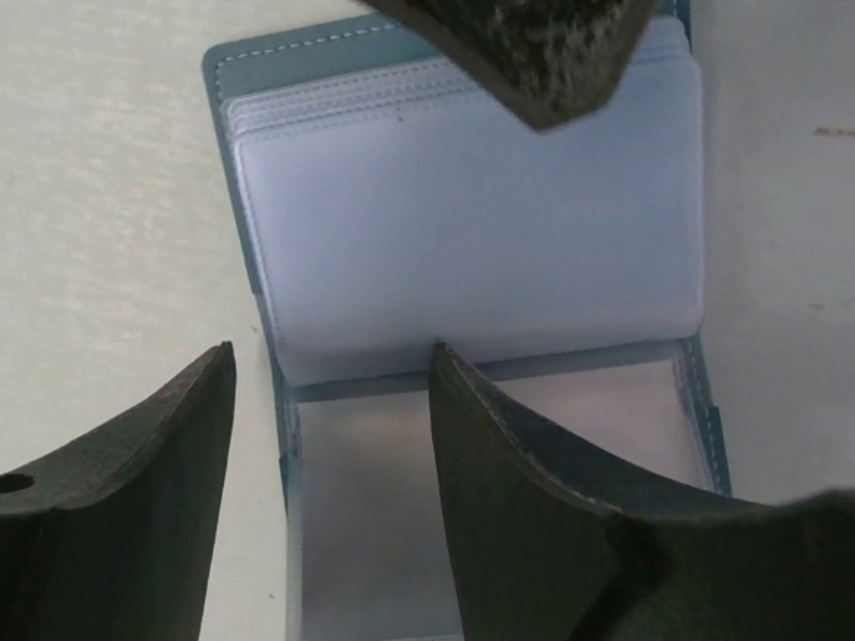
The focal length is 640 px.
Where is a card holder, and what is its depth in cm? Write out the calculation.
Location: (381, 217)
Opposite edges: (268, 347), (700, 283)
Span in pixels = sqrt((700 - 268)**2 + (347 - 283)**2) = 437 px
Physical span ~ 9.7 cm
Depth = focal length * physical span / span in pixels = 640 * 9.7 / 437 = 14.2 cm
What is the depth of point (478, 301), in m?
0.142
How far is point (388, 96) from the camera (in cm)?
13.4
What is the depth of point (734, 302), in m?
0.150
